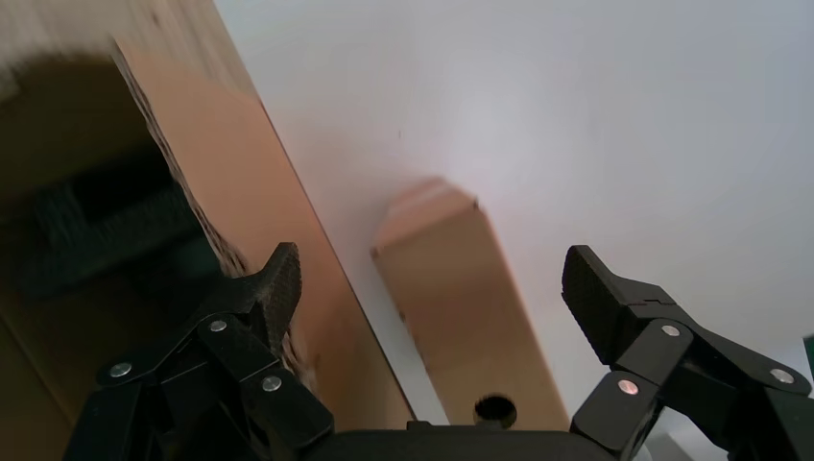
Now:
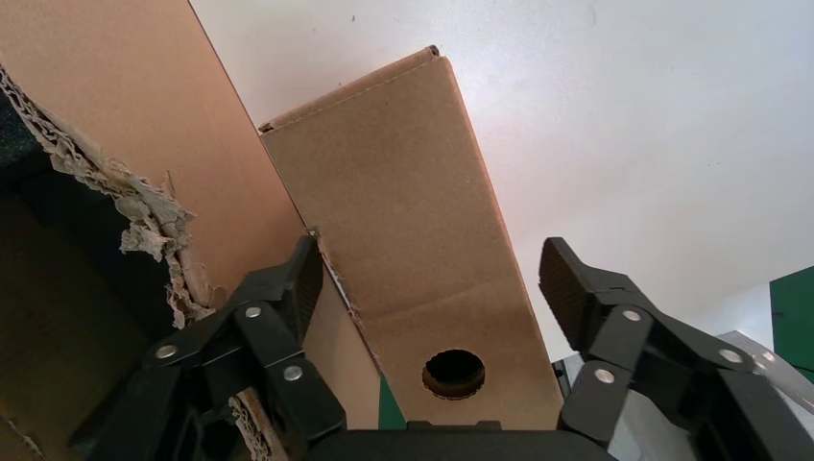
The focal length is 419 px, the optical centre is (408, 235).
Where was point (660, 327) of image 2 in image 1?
on the gripper
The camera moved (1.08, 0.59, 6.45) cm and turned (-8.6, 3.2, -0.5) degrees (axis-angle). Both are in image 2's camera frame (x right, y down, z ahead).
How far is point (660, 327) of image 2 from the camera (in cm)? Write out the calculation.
In image 1: it moves with the camera, so can't triangulate
Depth by eye ≈ 10.8 cm
